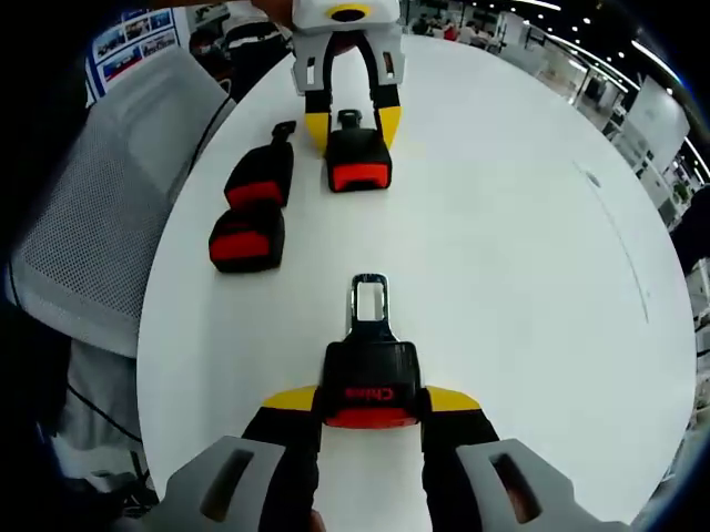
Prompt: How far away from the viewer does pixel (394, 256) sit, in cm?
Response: The depth is 17.1 centimetres.

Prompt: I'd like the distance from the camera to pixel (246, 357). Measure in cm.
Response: I'd estimate 13.9 centimetres.

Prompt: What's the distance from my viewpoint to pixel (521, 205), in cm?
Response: It's about 19.8 centimetres away.

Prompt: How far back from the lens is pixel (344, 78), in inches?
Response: I'd estimate 13.3 inches.

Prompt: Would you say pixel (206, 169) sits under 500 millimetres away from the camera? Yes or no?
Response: Yes.

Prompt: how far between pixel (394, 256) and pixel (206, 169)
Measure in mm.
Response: About 251 millimetres apart.

